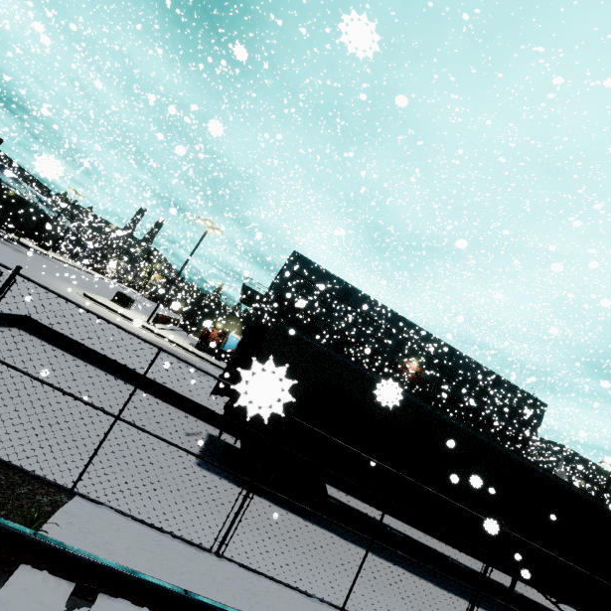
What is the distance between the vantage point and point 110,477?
483cm

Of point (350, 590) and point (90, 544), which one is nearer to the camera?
point (90, 544)

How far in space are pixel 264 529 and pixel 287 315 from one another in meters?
31.3

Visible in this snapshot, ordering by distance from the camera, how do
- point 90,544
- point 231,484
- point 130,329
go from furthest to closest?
point 130,329
point 231,484
point 90,544

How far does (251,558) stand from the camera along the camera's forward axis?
476 centimetres

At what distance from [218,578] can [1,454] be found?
318 centimetres

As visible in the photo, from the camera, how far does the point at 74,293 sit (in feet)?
73.6

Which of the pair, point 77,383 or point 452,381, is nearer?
point 77,383

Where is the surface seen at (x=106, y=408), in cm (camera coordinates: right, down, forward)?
(-494, 258, 791)

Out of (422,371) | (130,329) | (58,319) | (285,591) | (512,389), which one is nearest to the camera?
(285,591)

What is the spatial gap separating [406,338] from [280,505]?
1407 inches

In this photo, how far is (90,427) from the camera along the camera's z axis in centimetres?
664

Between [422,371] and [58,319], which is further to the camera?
[422,371]

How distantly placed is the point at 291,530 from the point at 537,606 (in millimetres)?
10842

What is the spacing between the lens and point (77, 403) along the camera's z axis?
24.1ft

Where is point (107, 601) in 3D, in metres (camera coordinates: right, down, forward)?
(-1.76, 2.64, 2.85)

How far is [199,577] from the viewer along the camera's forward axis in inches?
144

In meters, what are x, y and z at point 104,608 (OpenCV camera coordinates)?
(-1.74, 2.64, 2.78)

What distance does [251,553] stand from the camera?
4859mm

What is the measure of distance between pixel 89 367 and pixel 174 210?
7.05 meters

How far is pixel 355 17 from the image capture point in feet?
3.82

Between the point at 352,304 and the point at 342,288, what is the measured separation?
7.70 feet

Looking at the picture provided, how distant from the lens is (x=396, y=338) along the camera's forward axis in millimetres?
40441
